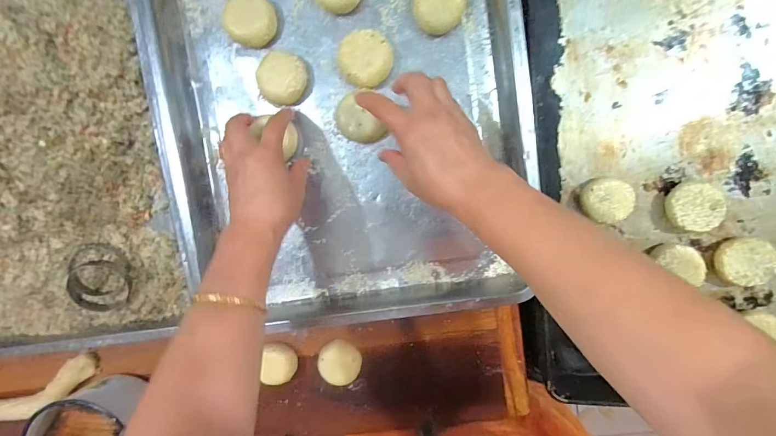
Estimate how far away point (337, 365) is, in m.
0.485
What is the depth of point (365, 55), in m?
0.419
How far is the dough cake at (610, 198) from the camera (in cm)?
45.9
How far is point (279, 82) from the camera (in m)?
0.429
